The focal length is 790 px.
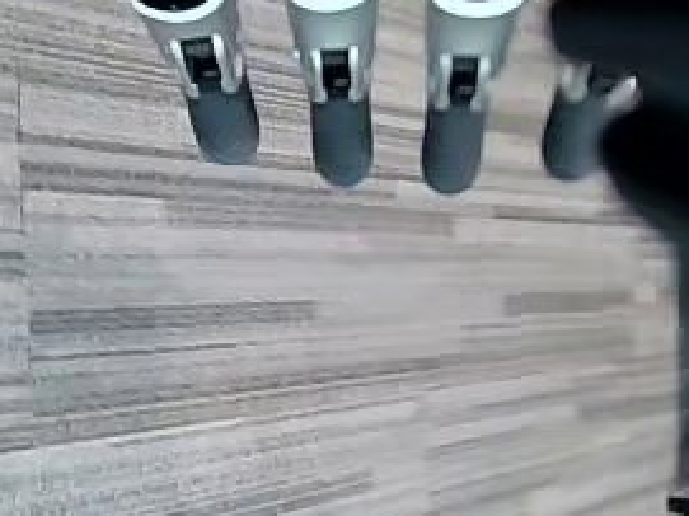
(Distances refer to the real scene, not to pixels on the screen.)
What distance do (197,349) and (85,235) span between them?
0.141 metres

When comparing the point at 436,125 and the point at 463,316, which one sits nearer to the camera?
the point at 436,125

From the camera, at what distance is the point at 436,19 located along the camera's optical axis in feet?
0.439

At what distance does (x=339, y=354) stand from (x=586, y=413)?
0.465 m

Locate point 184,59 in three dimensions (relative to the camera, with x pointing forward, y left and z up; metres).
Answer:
(0.150, 0.028, 0.035)

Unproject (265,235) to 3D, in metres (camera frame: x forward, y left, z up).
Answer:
(0.795, 0.074, 0.021)

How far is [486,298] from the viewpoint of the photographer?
39.04 inches

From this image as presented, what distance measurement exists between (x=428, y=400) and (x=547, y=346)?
0.234m

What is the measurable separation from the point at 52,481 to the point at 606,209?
2.742 feet

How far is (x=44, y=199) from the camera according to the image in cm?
67.0

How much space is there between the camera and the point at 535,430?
1.045 meters

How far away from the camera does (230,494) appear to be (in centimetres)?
76.7

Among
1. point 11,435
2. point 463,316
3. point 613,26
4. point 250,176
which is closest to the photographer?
point 613,26

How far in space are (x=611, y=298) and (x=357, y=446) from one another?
1.704 ft

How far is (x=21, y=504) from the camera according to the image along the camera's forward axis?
654 millimetres

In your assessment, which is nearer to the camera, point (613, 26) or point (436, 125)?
point (613, 26)

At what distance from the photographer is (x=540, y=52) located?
106.6cm

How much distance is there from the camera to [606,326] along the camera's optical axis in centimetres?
115.6

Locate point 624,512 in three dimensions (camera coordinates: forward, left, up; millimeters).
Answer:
(1174, -434, -398)

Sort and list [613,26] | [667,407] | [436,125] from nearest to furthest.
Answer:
[613,26] < [436,125] < [667,407]

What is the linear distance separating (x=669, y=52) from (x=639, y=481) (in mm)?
1289

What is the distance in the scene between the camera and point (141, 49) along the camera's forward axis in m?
0.721
